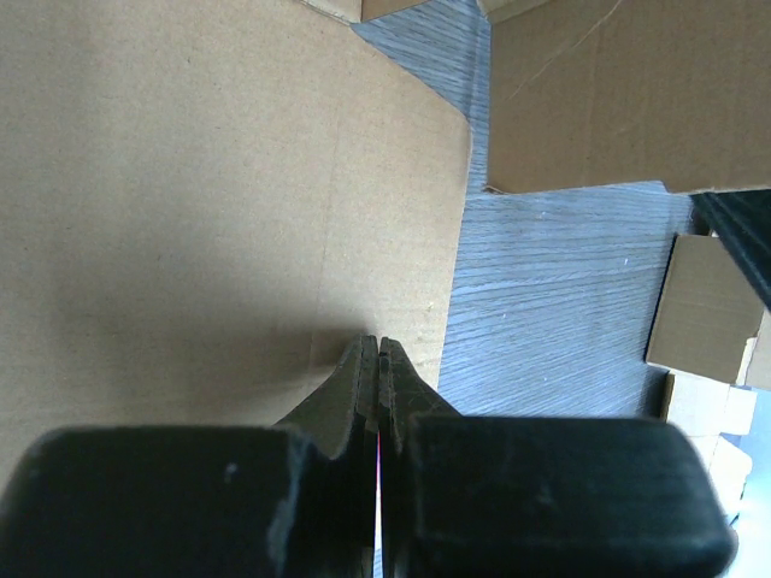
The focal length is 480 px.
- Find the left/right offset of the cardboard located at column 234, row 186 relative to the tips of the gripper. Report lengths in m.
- 0.03 meters to the left
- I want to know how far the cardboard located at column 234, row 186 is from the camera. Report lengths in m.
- around 0.12 meters
